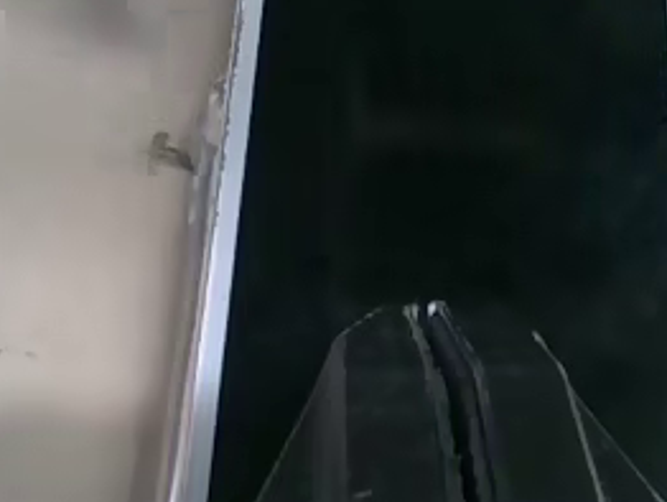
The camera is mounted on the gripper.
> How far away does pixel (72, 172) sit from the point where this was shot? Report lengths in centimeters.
12.3 cm.
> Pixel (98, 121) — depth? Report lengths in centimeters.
I'd estimate 12.7 cm.
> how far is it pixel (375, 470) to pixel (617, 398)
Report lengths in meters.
About 0.045 m.
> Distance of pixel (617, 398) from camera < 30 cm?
yes
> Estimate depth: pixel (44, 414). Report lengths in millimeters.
About 108 mm.
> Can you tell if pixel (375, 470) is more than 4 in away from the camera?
no
